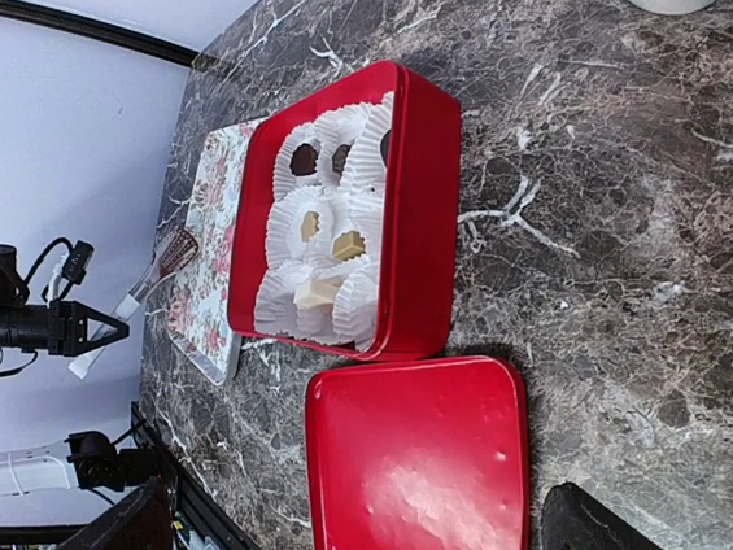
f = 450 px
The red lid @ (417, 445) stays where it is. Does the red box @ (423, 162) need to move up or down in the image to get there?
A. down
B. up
A.
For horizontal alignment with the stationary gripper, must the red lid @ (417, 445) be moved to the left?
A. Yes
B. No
A.
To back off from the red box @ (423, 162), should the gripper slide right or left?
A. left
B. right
A.
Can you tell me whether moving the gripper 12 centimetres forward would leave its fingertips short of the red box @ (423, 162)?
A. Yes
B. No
A.
